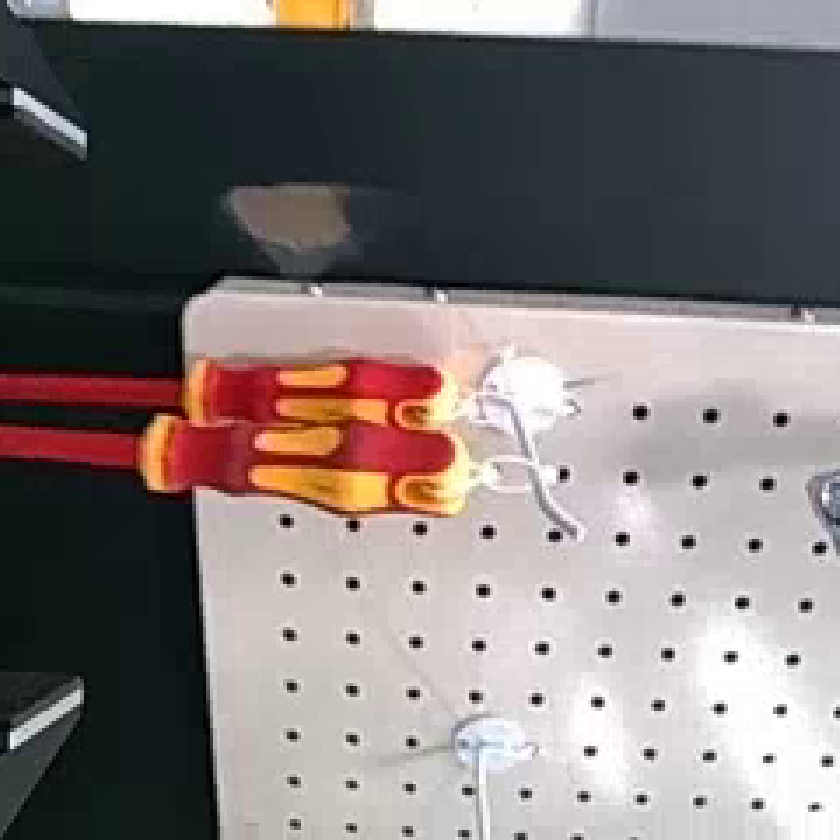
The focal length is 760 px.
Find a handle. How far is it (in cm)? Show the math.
Position in the image: (362, 390)
Edge pixels: (187, 390), (456, 394)
Size in the image = √((456 - 187)² + (394 - 390)²) = 269 px
Real size ≈ 10.0 cm
Distance from the camera = focal length × real size / size in the image = 760 × 10.0 / 269 = 28.3 cm
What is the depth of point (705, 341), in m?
0.299
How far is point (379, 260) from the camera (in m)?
0.335
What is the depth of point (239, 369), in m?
0.305
